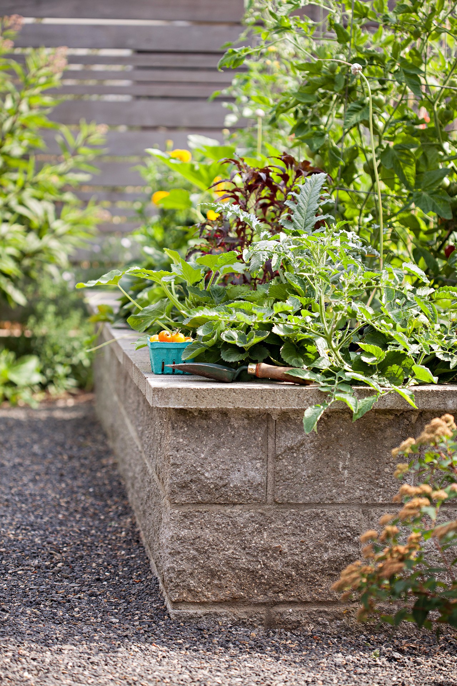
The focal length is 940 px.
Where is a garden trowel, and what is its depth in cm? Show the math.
Pixel: (235, 373)
Edge pixels: (166, 365), (312, 381)
Apparent size = √((312 - 166)² + (381 - 365)²) = 147 px
Actual size ≈ 32.0 cm
Distance from the camera = focal length × actual size / apparent size = 940 × 32.0 / 147 = 204.6 cm
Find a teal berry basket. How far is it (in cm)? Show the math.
Pixel: (166, 356)
Edge pixels: (149, 357), (192, 359)
Apparent size = √((192 - 149)² + (359 - 357)²) = 43 px
Actual size ≈ 9.9 cm
Distance from the camera = focal length × actual size / apparent size = 940 × 9.9 / 43 = 216.4 cm
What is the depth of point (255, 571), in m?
2.07
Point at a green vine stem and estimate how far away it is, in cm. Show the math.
Pixel: (358, 72)
Edge pixels: (344, 60), (381, 269)
Apparent size = √((381 - 344)² + (269 - 60)²) = 212 px
Actual size ≈ 49.6 cm
Distance from the camera = focal length × actual size / apparent size = 940 × 49.6 / 212 = 219.9 cm
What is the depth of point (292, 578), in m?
2.08
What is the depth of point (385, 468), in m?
2.08
